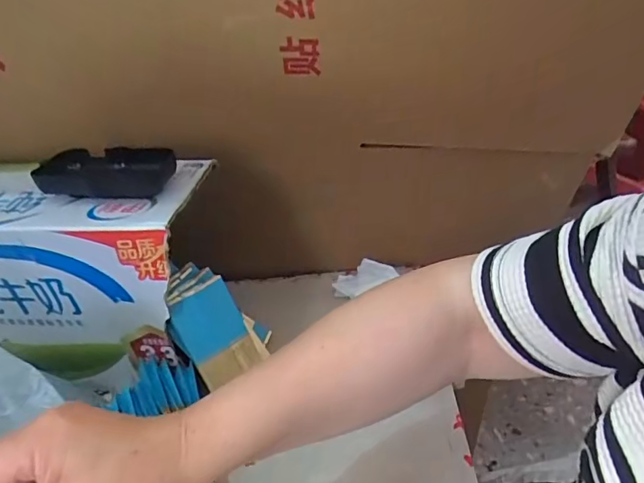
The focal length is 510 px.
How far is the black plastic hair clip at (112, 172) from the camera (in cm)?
42.2
